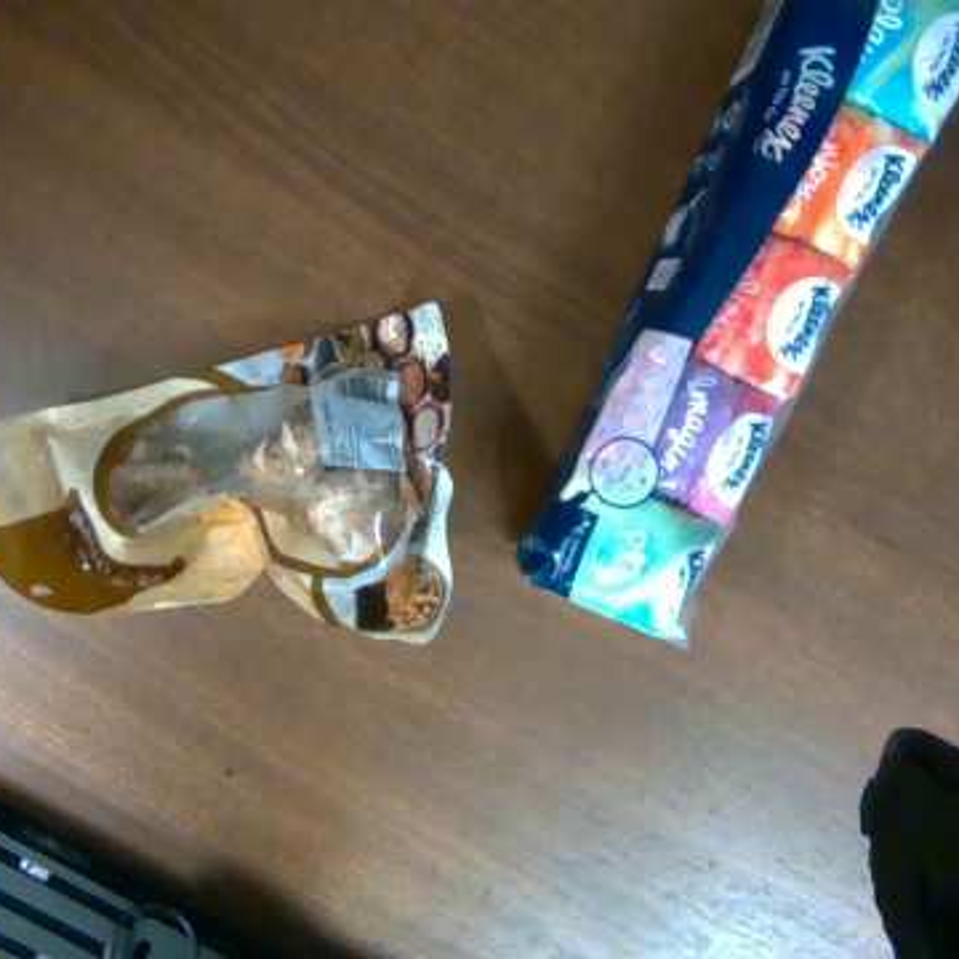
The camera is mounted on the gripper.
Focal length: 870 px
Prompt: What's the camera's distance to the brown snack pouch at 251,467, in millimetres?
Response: 357 mm.

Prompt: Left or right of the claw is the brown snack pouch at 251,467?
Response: Left.

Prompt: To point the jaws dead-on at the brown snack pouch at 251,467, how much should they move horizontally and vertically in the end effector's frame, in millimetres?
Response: 76 mm left, 79 mm down.

